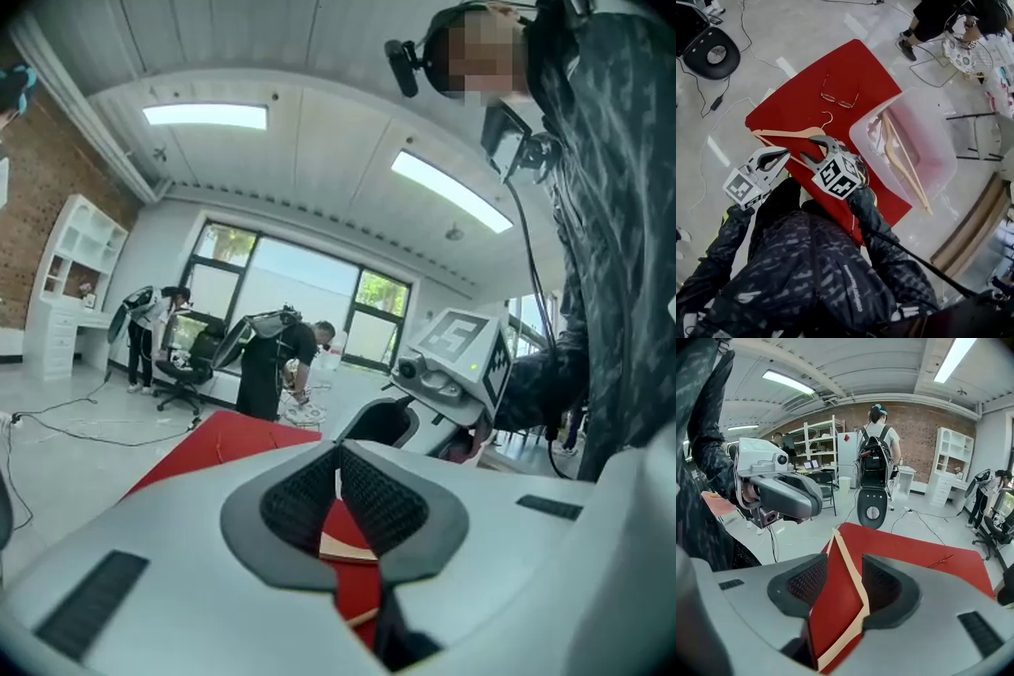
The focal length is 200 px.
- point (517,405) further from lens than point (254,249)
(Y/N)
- N
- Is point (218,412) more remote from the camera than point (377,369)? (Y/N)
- N
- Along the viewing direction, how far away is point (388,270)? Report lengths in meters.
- Close to 3.30 metres.
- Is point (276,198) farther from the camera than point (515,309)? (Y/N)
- N
